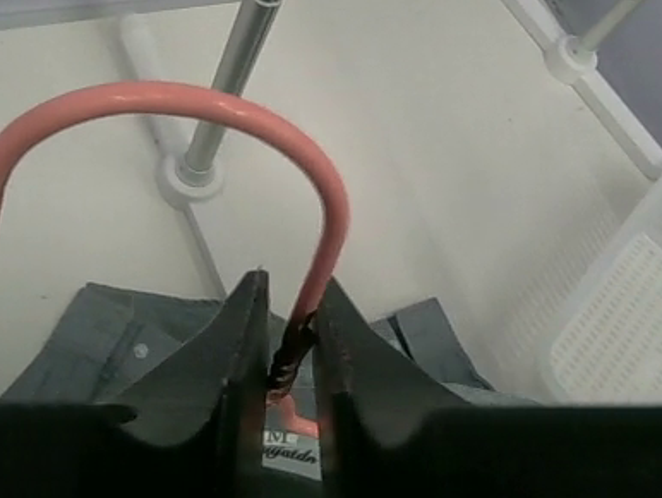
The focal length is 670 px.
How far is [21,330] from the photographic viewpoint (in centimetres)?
52.1

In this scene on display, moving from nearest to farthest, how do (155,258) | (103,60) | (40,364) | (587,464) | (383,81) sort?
1. (587,464)
2. (40,364)
3. (155,258)
4. (103,60)
5. (383,81)

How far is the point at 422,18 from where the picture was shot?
2.643 feet

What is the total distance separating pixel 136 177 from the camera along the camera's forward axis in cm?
60.3

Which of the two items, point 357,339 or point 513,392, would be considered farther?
point 513,392

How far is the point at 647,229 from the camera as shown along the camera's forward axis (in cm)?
76.9

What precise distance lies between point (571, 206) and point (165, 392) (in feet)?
2.423

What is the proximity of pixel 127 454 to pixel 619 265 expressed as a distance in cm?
77.3

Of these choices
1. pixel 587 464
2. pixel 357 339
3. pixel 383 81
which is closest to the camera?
pixel 587 464

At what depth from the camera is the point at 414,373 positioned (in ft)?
0.306

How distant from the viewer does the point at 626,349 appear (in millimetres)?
705

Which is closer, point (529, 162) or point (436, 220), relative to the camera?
point (436, 220)

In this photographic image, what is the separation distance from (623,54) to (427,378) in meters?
0.956

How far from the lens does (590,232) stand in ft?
2.472

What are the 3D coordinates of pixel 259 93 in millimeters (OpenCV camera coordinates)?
(-74, -162, 685)

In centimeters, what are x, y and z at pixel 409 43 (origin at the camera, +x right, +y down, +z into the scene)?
(9.2, -24.3, 78.1)

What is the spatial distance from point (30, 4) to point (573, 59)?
0.625 m

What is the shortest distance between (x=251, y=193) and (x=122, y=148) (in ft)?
0.416

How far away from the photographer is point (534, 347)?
0.670 meters

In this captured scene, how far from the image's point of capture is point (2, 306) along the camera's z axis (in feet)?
1.718

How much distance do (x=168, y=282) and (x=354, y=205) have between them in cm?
20.0

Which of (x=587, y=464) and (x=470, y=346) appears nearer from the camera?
(x=587, y=464)

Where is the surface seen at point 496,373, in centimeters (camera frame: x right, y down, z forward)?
(15.5, 11.6, 64.5)
